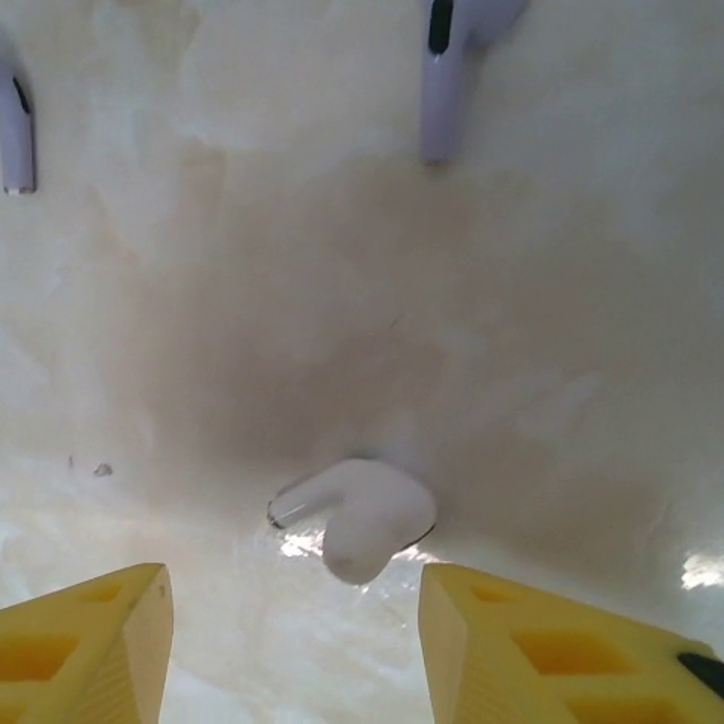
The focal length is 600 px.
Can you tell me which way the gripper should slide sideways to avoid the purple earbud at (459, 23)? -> Left
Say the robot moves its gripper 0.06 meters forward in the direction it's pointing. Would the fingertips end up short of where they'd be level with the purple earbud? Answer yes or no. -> No
